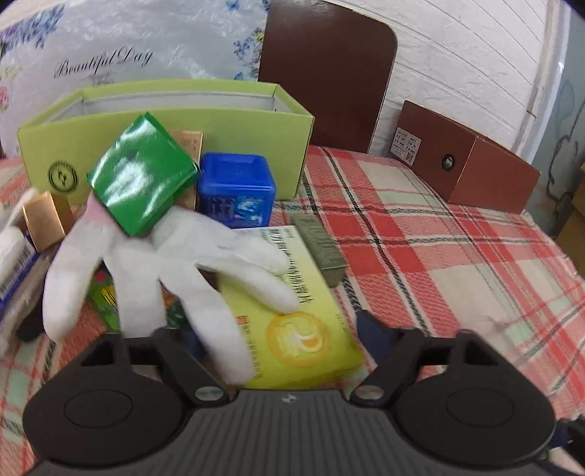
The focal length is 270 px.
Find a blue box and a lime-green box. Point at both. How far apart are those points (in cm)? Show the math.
Blue box: pixel (236, 187), depth ≈ 17.9 cm
Lime-green box: pixel (240, 116), depth ≈ 19.5 cm
Gap in the image plane ≈ 6.3 cm
Depth gap = 19.5 - 17.9 = 1.6 cm
Total distance = √(gap in the image plane² + depth gap²) = √(6.3² + 1.6²) = 6.5 cm
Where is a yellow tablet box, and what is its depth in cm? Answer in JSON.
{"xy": [307, 348], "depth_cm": 12.7}
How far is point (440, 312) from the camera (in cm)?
19.7
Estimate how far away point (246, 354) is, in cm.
10.9
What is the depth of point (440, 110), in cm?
44.1
